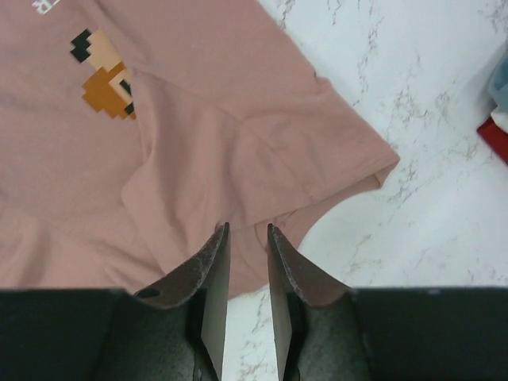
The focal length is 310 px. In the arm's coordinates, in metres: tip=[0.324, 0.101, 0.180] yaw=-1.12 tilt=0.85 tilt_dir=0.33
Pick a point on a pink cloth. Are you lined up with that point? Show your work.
Pink cloth: pixel (132, 152)
Spot straight below the gripper: (226, 207)
Gap right in the image ≈ -0.091 m
Gap up in the image ≈ 0.055 m
Image right, in the arm's axes = (cos(yaw), sin(yaw)) = (cos(-1.12), sin(-1.12)) = (0.436, -0.900)
Image up, in the arm's axes = (-sin(yaw), cos(yaw)) = (0.900, 0.436)
Move = gap right * image right + gap up * image up = -0.091 * (0.436, -0.900) + 0.055 * (0.900, 0.436) = (0.010, 0.106) m
New position = tip + move = (0.324, 0.101) + (0.010, 0.106) = (0.334, 0.207) m
Length of the move = sqrt(0.010^2 + 0.106^2) = 0.106 m
Lined up (within 0.02 m)? 0.106 >= 0.02, so no
